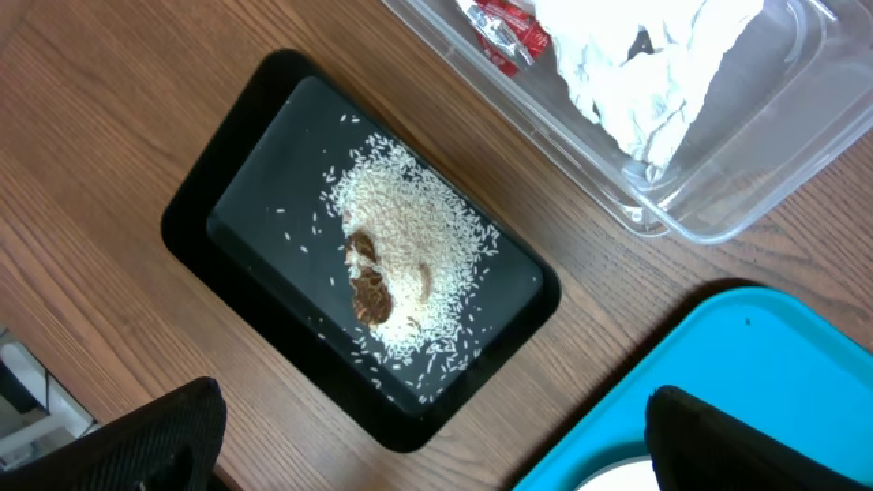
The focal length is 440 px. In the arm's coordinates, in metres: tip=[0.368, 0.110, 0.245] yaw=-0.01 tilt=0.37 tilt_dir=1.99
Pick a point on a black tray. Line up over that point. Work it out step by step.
Black tray: at (283, 138)
Where the gripper would land: (489, 255)
Error right in the image ≈ -0.166 m
Error up in the image ≈ 0.088 m
Image right, in the arm's axes = (cos(yaw), sin(yaw)) = (cos(-0.01), sin(-0.01)) = (1.000, -0.010)
Image up, in the arm's axes = (-sin(yaw), cos(yaw)) = (0.010, 1.000)
Move = error right × image right + error up × image up = -0.166 × (1.000, -0.010) + 0.088 × (0.010, 1.000) = (-0.165, 0.090) m
Goal = tip + move = (0.368, 0.110) + (-0.165, 0.090) = (0.203, 0.200) m
Length of the move = √((-0.165)² + 0.090²) = 0.188 m
Already lined up (within 0.02 m)? 0.188 ≥ 0.02, so no
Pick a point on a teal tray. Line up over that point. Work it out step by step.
Teal tray: at (753, 353)
Where the gripper would land: (489, 255)
Error right in the image ≈ 0.190 m
Error up in the image ≈ -0.065 m
Image right, in the arm's axes = (cos(yaw), sin(yaw)) = (cos(-0.01), sin(-0.01)) = (1.000, -0.010)
Image up, in the arm's axes = (-sin(yaw), cos(yaw)) = (0.010, 1.000)
Move = error right × image right + error up × image up = 0.190 × (1.000, -0.010) + (-0.065) × (0.010, 1.000) = (0.189, -0.067) m
Goal = tip + move = (0.368, 0.110) + (0.189, -0.067) = (0.557, 0.043) m
Length of the move = √(0.189² + (-0.067)²) = 0.201 m
Already lined up (within 0.02 m)? 0.201 ≥ 0.02, so no
